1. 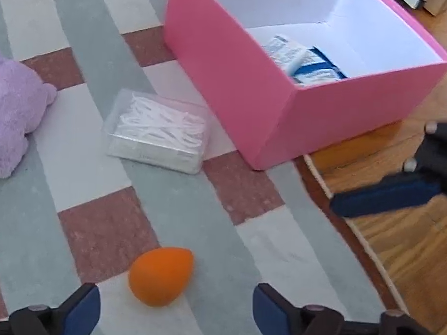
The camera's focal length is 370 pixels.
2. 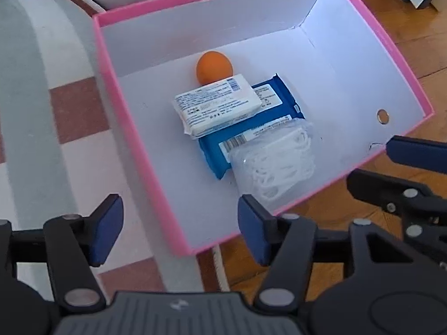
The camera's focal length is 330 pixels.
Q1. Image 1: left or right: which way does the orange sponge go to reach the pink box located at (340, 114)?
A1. right

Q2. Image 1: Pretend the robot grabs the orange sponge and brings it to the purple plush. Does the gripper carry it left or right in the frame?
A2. left

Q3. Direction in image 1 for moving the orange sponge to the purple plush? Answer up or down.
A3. up

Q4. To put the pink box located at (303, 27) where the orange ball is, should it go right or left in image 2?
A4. left

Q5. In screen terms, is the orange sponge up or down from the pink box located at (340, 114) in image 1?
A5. down

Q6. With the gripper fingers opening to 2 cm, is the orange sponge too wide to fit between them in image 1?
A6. yep

